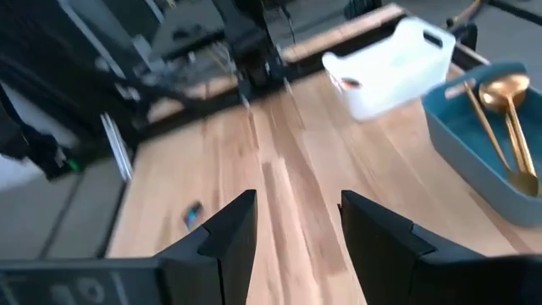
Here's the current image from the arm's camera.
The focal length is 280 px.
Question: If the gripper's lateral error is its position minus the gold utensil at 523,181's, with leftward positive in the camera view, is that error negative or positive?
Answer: Positive.

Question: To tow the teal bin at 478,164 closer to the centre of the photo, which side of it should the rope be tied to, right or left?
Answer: Left.

